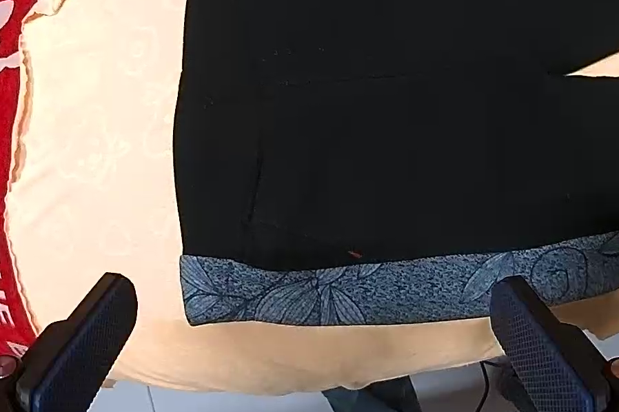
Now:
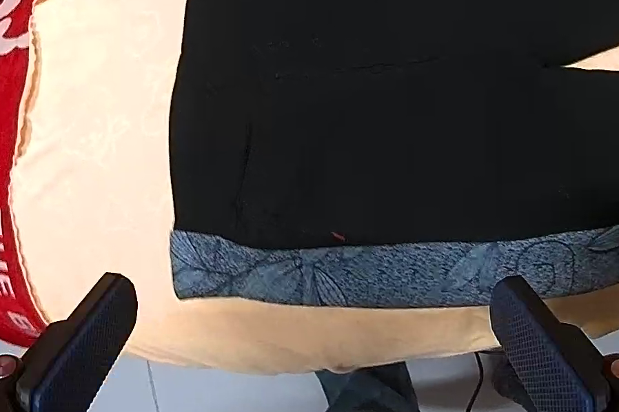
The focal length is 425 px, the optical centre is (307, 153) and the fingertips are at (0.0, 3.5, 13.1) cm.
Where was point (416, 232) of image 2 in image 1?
[430, 245]
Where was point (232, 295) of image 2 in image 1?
[247, 318]
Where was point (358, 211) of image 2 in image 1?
[368, 219]
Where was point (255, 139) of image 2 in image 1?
[264, 157]
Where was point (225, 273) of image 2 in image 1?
[239, 296]
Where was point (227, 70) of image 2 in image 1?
[231, 86]
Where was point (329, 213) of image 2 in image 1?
[339, 223]
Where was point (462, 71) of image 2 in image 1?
[469, 82]
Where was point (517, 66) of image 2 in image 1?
[522, 75]
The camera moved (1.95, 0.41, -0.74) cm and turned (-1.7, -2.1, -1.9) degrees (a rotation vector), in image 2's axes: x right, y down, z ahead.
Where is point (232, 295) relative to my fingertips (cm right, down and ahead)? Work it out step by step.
Same point in image 1: (247, 318)
Lens distortion: small
Corrected for the turn = (247, 318) rotated by (1.7, 2.1, 1.9) degrees = (258, 301)
Parallax in x = 258 - 232 = 26 px
Pixels from centre = 258 - 307 = -49 px
Depth = (focal length * move right - pixels from centre * move ahead) / parallax = (425 * 1.95 - (-49) * (-0.74)) / 26 = (828.75 - 36.26) / 26 = 792.49 / 26 = 30.5 cm
Right of the camera ≈ -5.7 cm
Down from the camera ≈ 10.7 cm
From the fingertips = (right, down, depth) - fingertips = (-5.7, 10.7, 30.5) - (0.0, 3.5, 13.1) = (-5.7, 7.2, 17.4) cm
Between the fingers? no
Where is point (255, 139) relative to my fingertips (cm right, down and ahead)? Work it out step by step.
Same point in image 1: (264, 157)
Lens distortion: small
Corrected for the turn = (264, 157) rotated by (1.7, 2.1, 1.9) degrees = (280, 143)
Parallax in x = 280 - 255 = 25 px
Pixels from centre = 280 - 307 = -27 px
Depth = (focal length * move right - pixels from centre * move ahead) / parallax = (425 * 1.95 - (-27) * (-0.74)) / 25 = (828.75 - 19.98) / 25 = 808.77 / 25 = 32.4 cm
Right of the camera = (x - centre x) * depth / focal length = (255 - 307) * 32.4 / 425 = -4.0 cm
Down from the camera = (y - centre y) * depth / focal length = (139 - 153) * 32.4 / 425 = -1.1 cm
From the fingertips = (right, down, depth) - fingertips = (-4.0, -1.1, 32.4) - (0.0, 3.5, 13.1) = (-4.0, -4.6, 19.3) cm
Between the fingers? no
